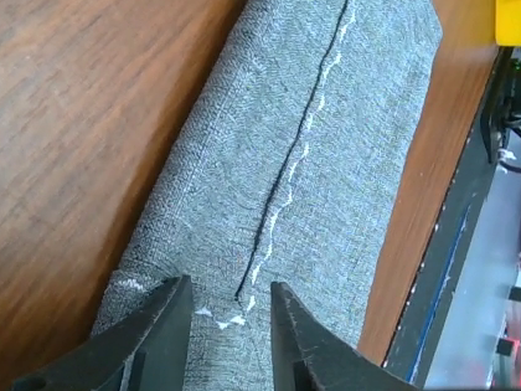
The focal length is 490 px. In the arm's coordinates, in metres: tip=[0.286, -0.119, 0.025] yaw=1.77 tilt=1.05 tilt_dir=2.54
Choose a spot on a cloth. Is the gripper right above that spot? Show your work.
Cloth: at (278, 183)
Where the gripper would land: (196, 281)
Gap right in the picture ~ 0.043 m
Gap up in the picture ~ 0.028 m
Picture right, in the arm's axes = (cos(yaw), sin(yaw)) = (cos(1.77), sin(1.77)) = (-0.198, 0.980)
Picture up, in the arm's axes = (-sin(yaw), cos(yaw)) = (-0.980, -0.198)
Move = gap right * picture right + gap up * picture up = 0.043 * (-0.198, 0.980) + 0.028 * (-0.980, -0.198) = (-0.036, 0.037) m
New position = tip + move = (0.286, -0.119) + (-0.036, 0.037) = (0.250, -0.082) m
Length of the move = sqrt((-0.036)**2 + 0.037**2) = 0.052 m
Lined up (within 0.02 m)? 0.052 >= 0.02, so no
